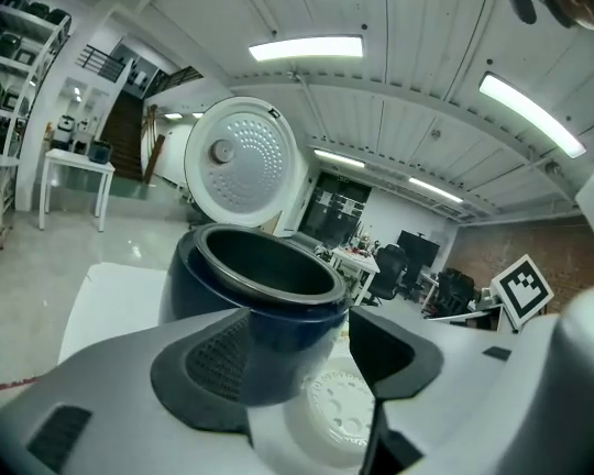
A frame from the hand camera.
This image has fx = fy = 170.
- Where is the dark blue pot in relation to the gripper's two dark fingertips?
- The pot is just beyond the gripper's fingertips, partly behind them.
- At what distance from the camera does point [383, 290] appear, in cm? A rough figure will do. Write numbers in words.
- two hundred twenty centimetres
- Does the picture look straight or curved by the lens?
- It looks strongly curved, as with a wide fisheye lens.
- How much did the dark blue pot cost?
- Can't tell from the photo.
